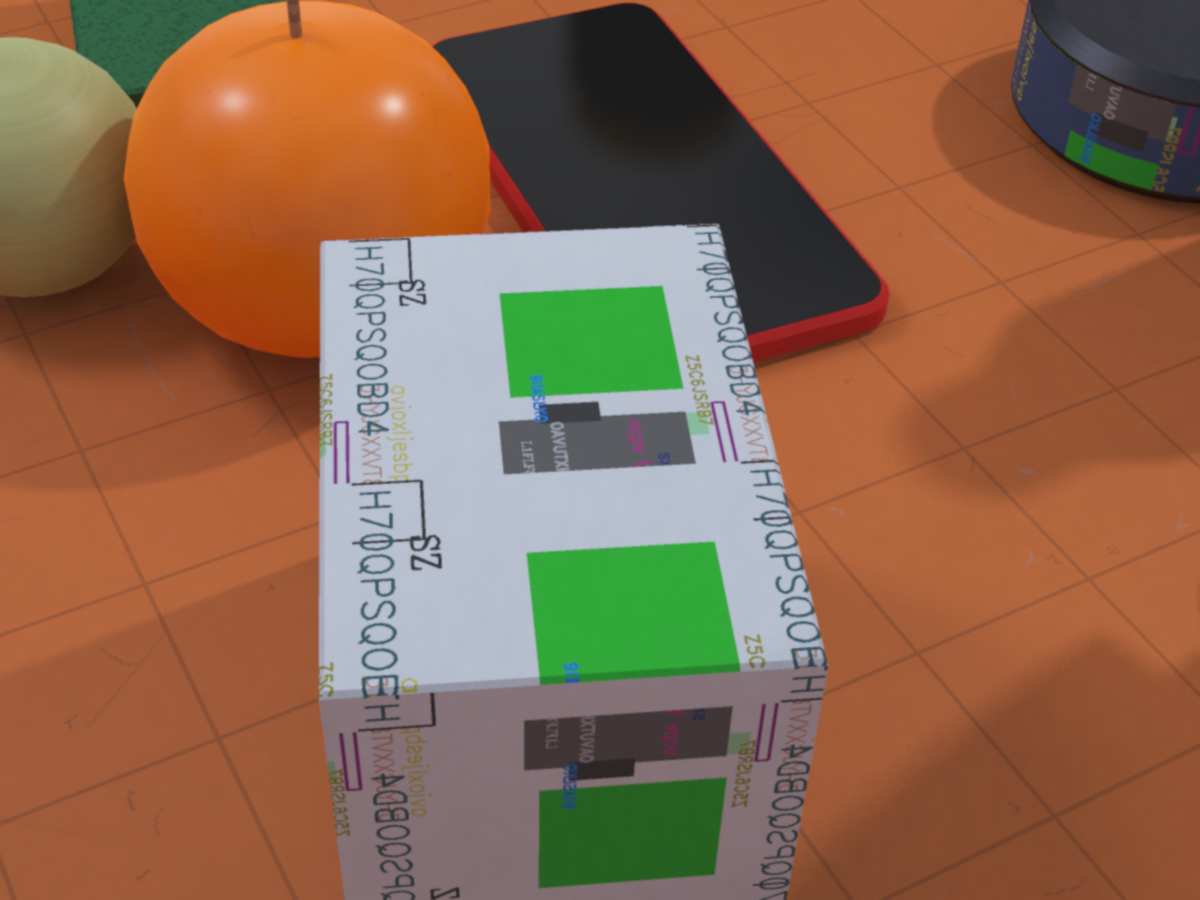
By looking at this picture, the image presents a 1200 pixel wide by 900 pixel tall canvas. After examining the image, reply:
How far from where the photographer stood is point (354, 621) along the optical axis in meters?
0.254

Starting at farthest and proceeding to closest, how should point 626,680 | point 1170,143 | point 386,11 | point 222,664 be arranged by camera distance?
point 386,11 > point 1170,143 > point 222,664 > point 626,680

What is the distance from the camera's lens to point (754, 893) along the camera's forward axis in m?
0.290

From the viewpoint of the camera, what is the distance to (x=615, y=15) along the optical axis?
49.8cm

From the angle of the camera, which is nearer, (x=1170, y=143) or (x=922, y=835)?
(x=922, y=835)

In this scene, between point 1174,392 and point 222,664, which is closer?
point 222,664

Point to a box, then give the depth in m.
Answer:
(556, 574), 0.261 m

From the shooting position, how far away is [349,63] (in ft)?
1.202

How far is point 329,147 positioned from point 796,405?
0.380ft

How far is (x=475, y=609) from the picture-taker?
0.256 m

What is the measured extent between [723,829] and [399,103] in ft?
0.543

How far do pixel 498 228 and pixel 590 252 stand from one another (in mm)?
133

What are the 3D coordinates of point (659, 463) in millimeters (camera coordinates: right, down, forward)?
(9, 2, 277)

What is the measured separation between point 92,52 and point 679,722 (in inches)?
10.66

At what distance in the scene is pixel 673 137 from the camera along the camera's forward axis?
458 mm

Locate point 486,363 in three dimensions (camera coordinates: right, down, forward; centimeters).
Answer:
(-1.8, -1.4, 29.3)

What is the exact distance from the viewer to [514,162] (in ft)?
1.472

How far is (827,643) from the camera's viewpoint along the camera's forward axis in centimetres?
35.3
